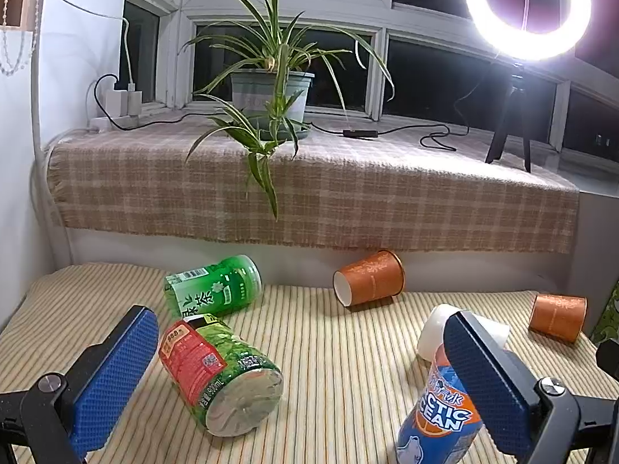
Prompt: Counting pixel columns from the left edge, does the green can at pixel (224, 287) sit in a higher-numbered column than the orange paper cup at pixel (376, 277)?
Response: no

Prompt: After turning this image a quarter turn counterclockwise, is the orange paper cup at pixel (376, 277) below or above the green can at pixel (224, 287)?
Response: above

